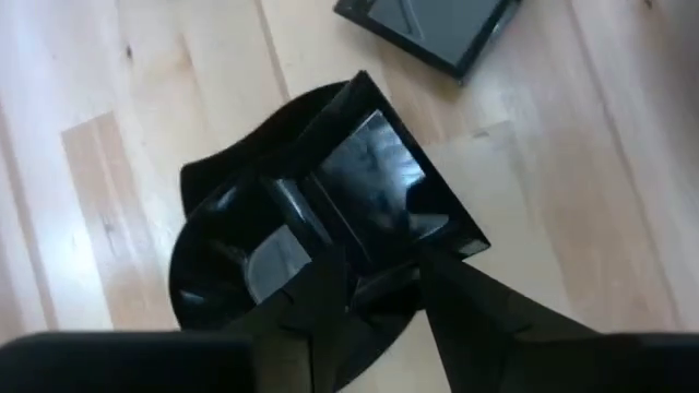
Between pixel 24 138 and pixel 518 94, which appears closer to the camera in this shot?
pixel 518 94

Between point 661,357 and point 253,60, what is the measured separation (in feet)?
0.572

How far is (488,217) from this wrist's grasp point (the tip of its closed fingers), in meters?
0.061

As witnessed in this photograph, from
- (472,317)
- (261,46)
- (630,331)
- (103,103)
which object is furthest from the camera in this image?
(103,103)

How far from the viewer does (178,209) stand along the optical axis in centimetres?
17.9

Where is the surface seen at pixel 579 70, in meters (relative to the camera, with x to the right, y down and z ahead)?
(0.090, -0.050, 0.138)

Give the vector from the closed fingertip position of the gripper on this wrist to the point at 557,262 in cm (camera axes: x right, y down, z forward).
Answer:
(7.3, 0.8, 3.2)

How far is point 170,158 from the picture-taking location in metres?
0.179

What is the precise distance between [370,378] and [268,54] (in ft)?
0.517

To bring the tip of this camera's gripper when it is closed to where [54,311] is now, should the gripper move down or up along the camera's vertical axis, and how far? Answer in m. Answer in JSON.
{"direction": "down", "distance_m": 0.046}

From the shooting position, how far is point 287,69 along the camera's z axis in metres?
0.164

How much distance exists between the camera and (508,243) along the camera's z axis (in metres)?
0.145

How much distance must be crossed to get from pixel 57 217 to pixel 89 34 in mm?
103

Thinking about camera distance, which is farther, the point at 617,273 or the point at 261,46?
the point at 261,46

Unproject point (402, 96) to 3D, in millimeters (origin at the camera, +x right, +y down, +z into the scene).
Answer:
(22, -44, 153)

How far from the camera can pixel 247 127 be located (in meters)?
0.170

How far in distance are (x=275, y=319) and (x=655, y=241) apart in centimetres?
14.8

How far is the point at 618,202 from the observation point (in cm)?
13.6

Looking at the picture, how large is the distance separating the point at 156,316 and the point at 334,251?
13.6 centimetres

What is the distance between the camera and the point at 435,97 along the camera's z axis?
0.492 ft

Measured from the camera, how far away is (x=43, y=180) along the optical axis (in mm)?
198

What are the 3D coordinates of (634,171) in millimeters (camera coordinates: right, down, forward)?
(109, -10, 135)

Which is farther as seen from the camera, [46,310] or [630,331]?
[46,310]

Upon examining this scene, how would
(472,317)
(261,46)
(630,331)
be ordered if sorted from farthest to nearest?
(261,46), (630,331), (472,317)

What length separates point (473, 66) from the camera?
0.475 ft

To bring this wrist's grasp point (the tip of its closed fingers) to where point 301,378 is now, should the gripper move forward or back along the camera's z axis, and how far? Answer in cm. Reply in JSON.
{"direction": "back", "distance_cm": 5.7}

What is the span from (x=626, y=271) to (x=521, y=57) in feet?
0.308
